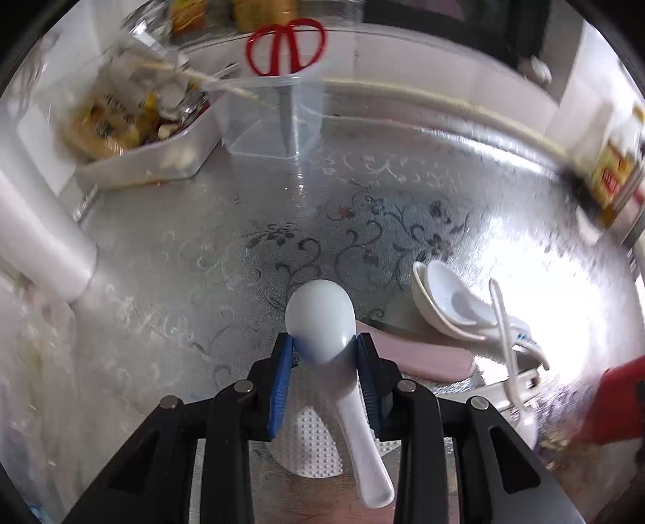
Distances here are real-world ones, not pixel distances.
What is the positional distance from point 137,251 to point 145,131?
207mm

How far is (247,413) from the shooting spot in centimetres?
6.6

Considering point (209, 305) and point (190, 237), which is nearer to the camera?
point (209, 305)

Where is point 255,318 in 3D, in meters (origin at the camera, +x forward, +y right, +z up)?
(0.162, -0.045, -0.029)

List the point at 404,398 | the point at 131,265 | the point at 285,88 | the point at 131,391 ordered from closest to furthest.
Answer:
the point at 404,398, the point at 131,391, the point at 285,88, the point at 131,265

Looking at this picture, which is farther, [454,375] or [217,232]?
[217,232]

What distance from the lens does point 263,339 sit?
0.155 metres

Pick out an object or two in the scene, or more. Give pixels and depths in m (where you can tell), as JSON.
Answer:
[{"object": "white spoon", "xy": [323, 319], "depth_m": 0.115}, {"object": "counter", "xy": [242, 226], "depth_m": 0.198}, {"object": "clear tub", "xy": [274, 117]}]

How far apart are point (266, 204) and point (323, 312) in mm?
132

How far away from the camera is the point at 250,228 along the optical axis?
0.645 ft

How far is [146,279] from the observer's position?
0.173m

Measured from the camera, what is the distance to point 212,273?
177mm

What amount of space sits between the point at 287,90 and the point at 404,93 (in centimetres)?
17.3

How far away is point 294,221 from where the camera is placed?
20.0 centimetres

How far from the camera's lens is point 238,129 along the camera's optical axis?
0.208 meters

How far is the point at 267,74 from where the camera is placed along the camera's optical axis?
0.642 ft

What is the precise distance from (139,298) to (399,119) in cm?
35.3

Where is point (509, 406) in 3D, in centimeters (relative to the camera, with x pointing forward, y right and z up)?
(11.7, 13.2, -9.2)
